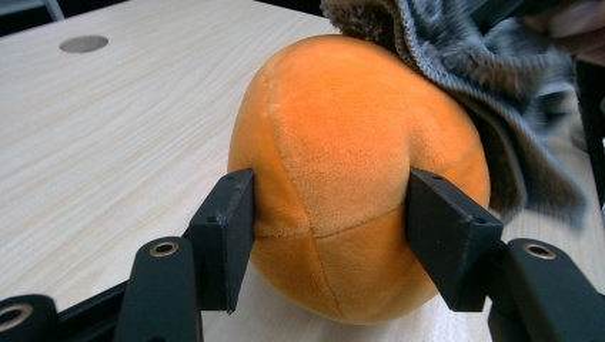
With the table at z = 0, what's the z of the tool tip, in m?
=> around 0.079 meters
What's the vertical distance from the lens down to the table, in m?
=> around 0.165 meters
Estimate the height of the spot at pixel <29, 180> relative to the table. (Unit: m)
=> around 0.000 meters
